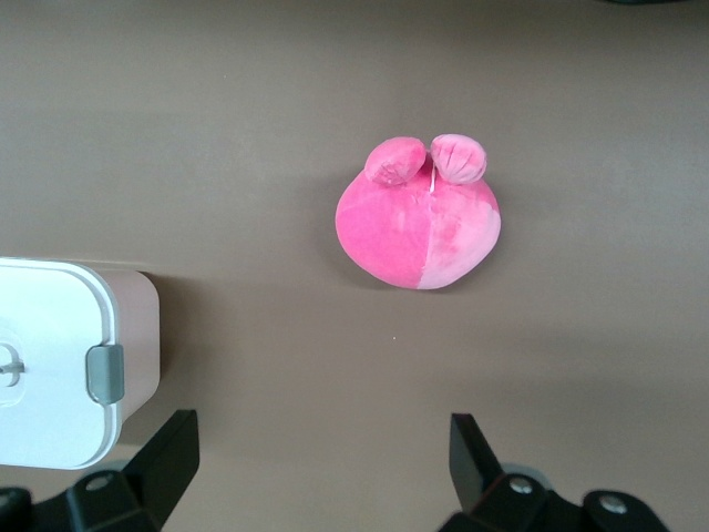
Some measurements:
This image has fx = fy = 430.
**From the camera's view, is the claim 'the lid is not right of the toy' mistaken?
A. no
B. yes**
A

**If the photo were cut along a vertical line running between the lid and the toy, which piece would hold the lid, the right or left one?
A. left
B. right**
A

